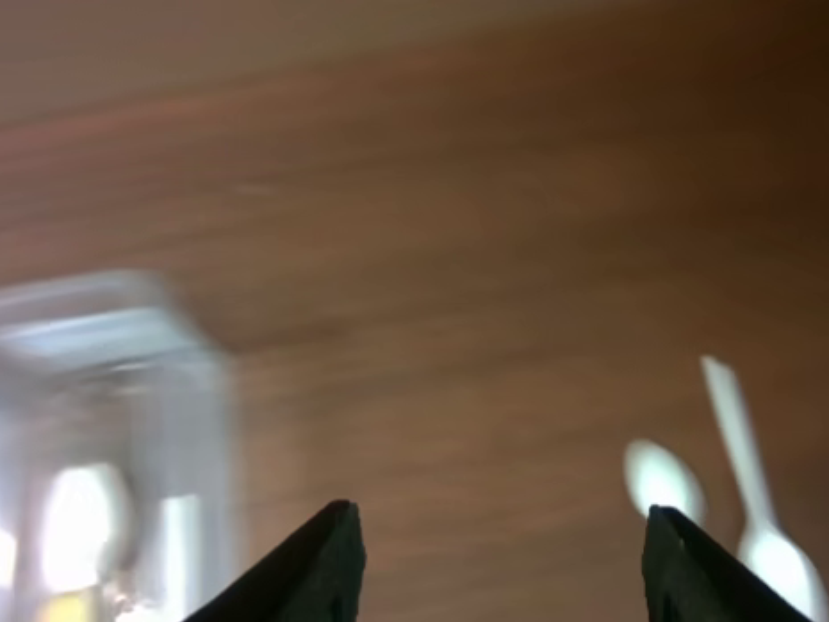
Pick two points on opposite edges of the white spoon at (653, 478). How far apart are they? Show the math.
Real span ~ 4.4 cm
Endpoints: (625, 475), (698, 485)
Apparent span = sqrt((698 - 625)**2 + (485 - 475)**2) = 74 px
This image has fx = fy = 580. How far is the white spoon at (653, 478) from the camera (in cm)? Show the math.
Depth = focal length * real span / apparent span = 580 * 4.4 / 74 = 34.5 cm
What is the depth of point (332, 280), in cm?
39.8
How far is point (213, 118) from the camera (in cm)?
44.5
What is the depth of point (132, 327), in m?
0.38
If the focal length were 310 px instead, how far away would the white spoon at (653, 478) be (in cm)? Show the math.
Depth = focal length * real span / apparent span = 310 * 4.4 / 74 = 18.4 cm
